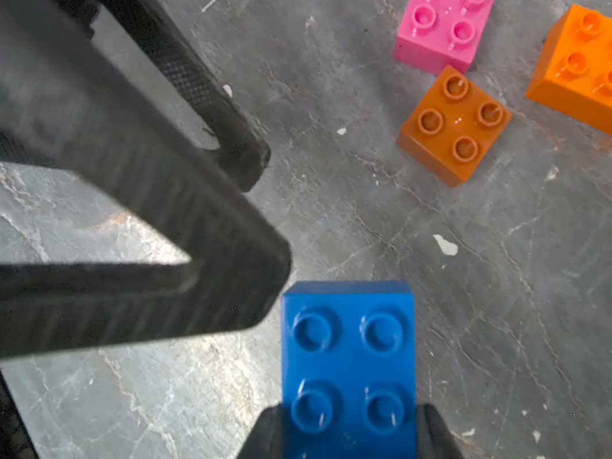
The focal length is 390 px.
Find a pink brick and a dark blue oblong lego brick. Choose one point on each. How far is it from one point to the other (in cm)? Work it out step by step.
Pink brick: at (451, 2), depth ~ 15.4 cm
Dark blue oblong lego brick: at (348, 323), depth ~ 9.3 cm
Offset across the image ~ 11.1 cm
Depth offset = 15.4 - 9.3 = 6.1 cm
Straight-line distance = sqrt(offset across the image**2 + depth offset**2) = sqrt(11.1**2 + 6.1**2) = 12.7 cm
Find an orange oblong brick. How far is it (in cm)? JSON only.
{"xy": [607, 73], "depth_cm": 14.6}
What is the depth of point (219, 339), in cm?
16.2
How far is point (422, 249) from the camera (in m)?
0.164
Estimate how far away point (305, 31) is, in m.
0.174
